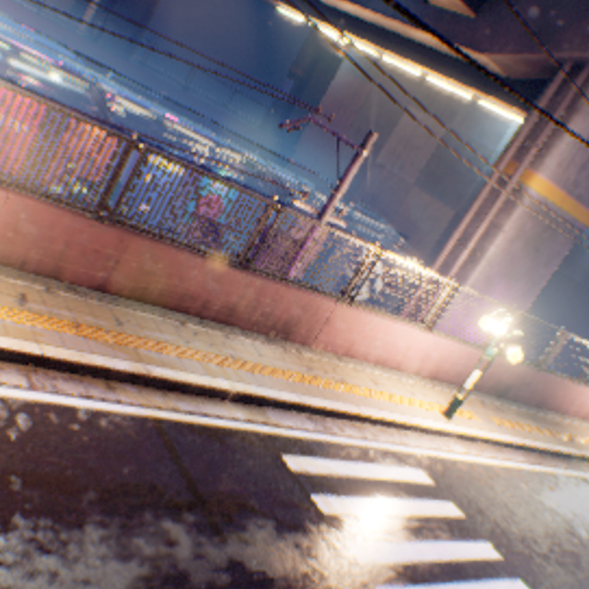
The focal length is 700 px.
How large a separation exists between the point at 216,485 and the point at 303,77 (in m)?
43.6

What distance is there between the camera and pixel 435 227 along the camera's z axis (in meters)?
30.7

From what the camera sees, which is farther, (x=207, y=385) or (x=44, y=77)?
(x=44, y=77)

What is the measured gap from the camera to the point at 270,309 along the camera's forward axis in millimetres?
11940

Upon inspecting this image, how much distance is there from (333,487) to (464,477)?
3.81m

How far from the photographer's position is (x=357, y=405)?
38.3 feet

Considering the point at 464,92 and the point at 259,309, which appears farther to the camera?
the point at 464,92

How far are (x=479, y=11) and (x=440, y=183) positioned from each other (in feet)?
43.2

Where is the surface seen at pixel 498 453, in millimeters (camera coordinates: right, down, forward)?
(4220, 3277, 14188)

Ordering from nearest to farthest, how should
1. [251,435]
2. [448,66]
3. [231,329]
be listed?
1. [251,435]
2. [231,329]
3. [448,66]

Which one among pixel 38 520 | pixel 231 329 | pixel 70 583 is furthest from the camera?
pixel 231 329

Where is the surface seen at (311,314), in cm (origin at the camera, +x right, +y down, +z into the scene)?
(33, 37, 1251)

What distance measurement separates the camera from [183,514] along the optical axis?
22.8 ft

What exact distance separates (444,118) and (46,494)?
1139 inches

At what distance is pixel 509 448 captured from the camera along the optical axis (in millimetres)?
14815

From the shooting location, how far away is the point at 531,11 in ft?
56.0

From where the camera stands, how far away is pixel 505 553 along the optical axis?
33.2 ft

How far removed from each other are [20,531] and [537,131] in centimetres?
1495

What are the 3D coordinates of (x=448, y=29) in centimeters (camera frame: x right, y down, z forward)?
(420, -715, 1890)

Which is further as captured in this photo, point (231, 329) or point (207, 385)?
point (231, 329)

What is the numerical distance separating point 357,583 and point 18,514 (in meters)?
3.66

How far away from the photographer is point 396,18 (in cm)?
2049

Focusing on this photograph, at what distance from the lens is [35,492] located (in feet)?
20.0
